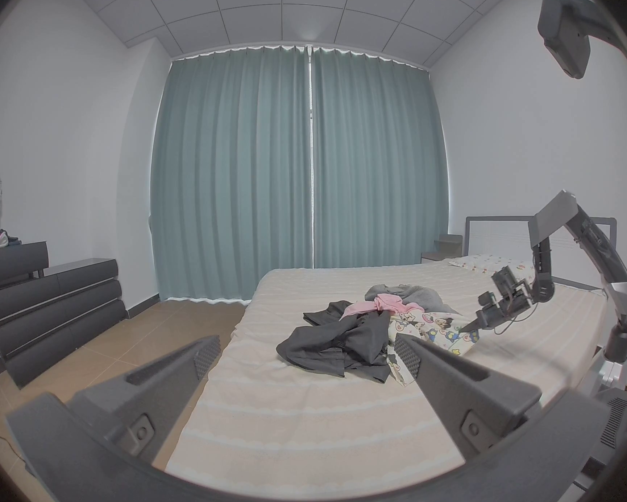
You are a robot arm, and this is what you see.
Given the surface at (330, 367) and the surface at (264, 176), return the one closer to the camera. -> the surface at (330, 367)
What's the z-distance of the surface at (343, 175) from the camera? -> ~1.71 meters
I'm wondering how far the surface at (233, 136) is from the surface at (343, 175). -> ~1.13 meters
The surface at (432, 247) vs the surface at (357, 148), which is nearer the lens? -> the surface at (357, 148)
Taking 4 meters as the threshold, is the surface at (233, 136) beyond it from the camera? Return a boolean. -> false
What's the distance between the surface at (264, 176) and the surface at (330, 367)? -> ~1.63 meters
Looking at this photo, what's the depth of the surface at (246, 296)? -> ~1.76 meters
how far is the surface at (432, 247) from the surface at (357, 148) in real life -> ~1.38 meters
